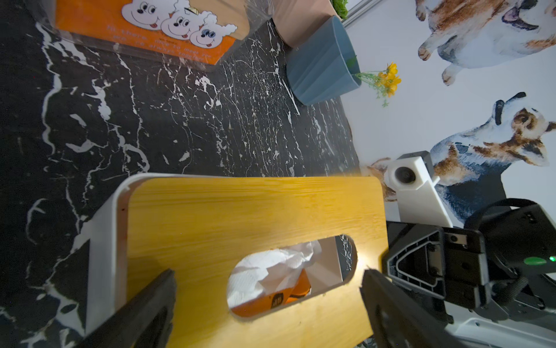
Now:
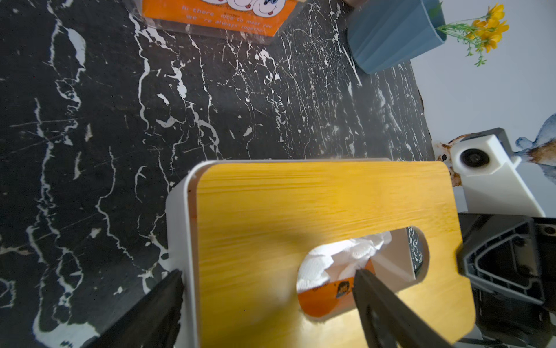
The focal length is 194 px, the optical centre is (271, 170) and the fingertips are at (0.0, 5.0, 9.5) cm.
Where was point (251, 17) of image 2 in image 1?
[189, 46]
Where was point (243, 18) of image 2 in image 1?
[180, 46]
